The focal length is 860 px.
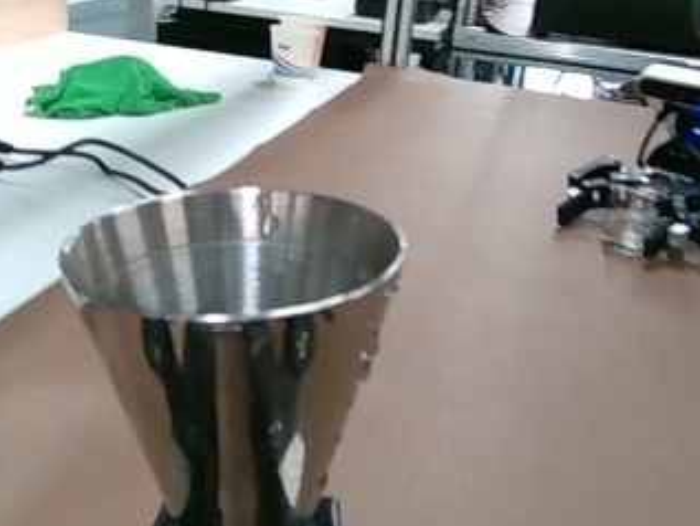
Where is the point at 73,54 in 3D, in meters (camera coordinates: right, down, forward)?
(-0.443, -0.335, 1.345)

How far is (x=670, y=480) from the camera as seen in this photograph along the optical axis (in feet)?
1.510

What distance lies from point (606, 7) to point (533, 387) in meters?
1.548

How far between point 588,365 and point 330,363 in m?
0.484

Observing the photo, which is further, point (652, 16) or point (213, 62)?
point (652, 16)

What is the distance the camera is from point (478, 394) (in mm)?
519

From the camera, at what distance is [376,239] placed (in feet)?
0.422

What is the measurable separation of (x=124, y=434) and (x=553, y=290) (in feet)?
1.188

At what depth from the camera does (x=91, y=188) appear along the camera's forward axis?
791mm

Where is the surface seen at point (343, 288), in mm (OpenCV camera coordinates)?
(-1, 4, 130)

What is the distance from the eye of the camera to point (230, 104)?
3.739 feet

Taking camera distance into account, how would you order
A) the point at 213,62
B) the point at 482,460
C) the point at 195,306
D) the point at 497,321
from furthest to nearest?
the point at 213,62 > the point at 497,321 > the point at 482,460 > the point at 195,306

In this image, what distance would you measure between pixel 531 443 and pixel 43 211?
471 mm

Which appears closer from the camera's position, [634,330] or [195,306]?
[195,306]

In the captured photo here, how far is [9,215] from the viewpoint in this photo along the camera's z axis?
717 millimetres

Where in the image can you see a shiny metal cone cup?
[230,332]

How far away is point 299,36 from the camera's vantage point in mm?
1244

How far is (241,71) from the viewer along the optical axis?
134.3 cm
